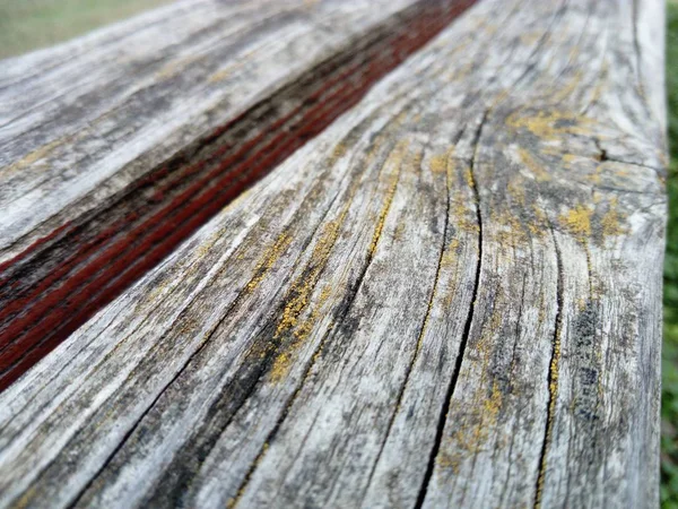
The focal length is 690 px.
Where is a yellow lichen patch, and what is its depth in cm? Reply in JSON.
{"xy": [303, 296], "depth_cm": 16.6}
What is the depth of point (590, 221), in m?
0.195
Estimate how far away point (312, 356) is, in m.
0.153
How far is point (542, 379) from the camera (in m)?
0.150
